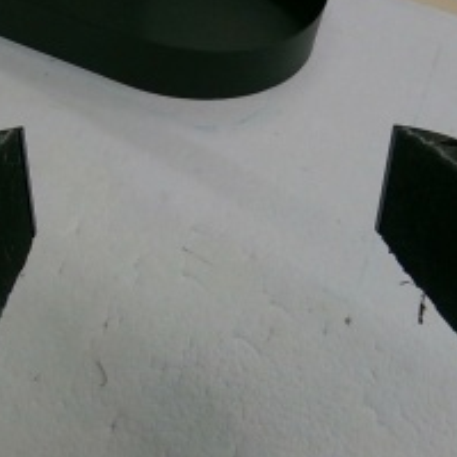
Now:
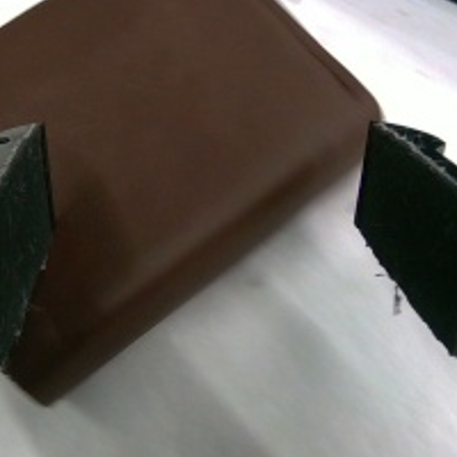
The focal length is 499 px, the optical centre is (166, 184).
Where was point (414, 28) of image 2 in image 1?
[53, 82]
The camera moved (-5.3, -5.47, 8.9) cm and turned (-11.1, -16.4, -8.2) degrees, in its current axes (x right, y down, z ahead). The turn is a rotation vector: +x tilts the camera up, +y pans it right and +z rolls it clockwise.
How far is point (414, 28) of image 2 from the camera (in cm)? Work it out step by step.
Same point in image 1: (53, 82)
Lens distortion: small
With the camera's turn undone = (53, 82) rotated by (11.1, 16.4, 8.2) degrees = (219, -27)
Parallax in x = 219 − 414 = -195 px
Pixels from centre = 219 − 166 = 53 px
Depth = (focal length × move right − pixels from centre × move ahead) / parallax = (499 × (-5.3) − 53 × 8.9) / (-195) = (-2644.7 − 471.7) / (-195) = -3116.4 / (-195) = 16.0 cm
